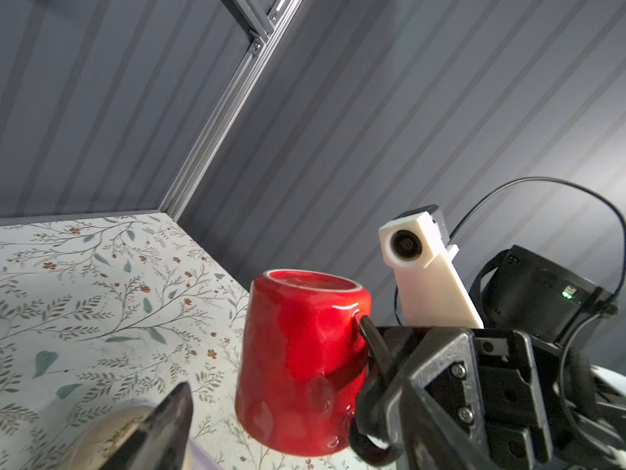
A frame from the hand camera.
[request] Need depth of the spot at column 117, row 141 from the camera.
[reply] 18.7in.
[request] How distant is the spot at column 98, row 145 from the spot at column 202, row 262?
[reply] 11.0in.
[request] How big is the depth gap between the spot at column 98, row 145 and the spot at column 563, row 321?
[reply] 9.1in.
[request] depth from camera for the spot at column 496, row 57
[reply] 21.2in.
